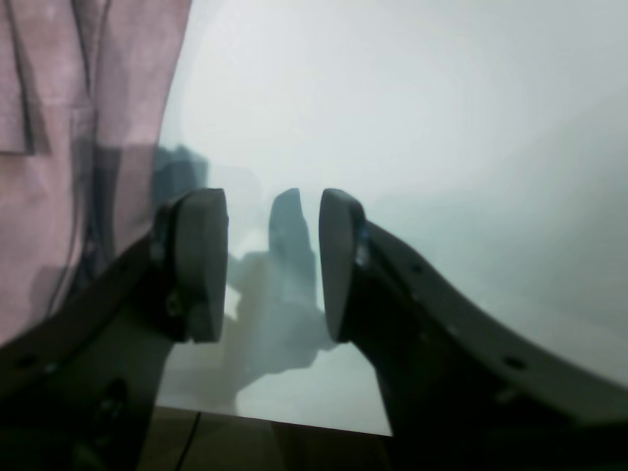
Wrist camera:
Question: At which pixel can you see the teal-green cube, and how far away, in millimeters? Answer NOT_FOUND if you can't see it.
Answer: NOT_FOUND

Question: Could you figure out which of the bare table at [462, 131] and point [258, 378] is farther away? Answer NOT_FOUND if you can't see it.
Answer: Point [258, 378].

